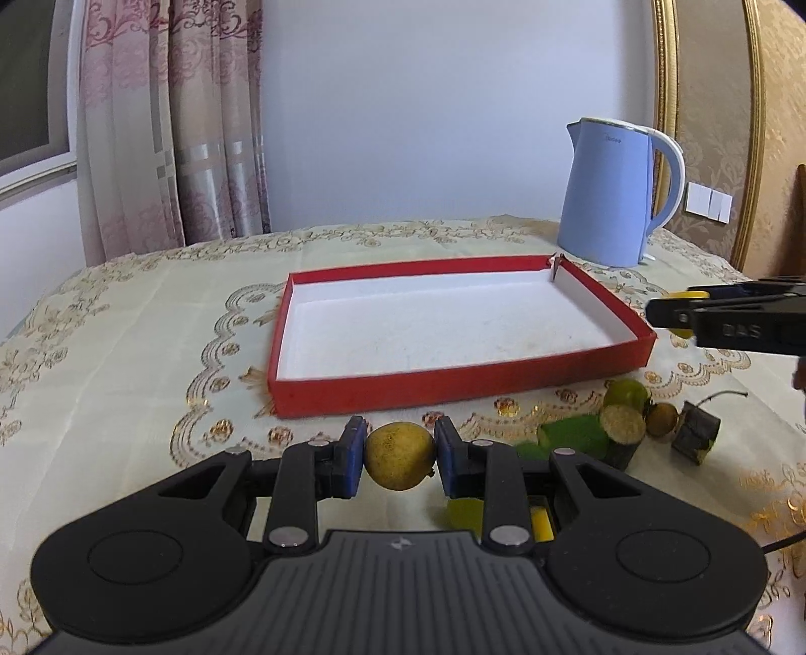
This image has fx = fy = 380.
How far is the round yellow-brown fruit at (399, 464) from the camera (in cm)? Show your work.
True span ~ 2.5 cm
Endpoints: (399, 421), (399, 491)
Apparent span = 491 - 421 = 70 px
Distance from the camera = focal length * true span / apparent span = 380 * 2.5 / 70 = 13.6 cm
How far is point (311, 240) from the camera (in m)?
0.58
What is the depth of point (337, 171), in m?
1.20
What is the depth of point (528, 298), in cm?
40.2
